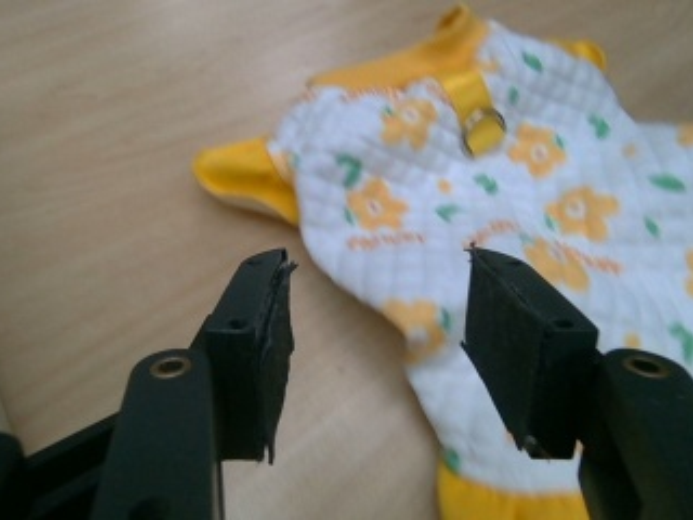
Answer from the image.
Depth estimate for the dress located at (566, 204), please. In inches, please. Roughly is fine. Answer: 8 in
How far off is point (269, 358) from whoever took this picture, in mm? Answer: 80 mm
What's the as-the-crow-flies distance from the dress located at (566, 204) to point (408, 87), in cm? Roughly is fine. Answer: 9 cm
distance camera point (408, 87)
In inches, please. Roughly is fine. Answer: 9 in
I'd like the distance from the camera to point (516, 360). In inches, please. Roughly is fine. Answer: 3 in
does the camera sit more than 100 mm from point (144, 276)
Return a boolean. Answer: True
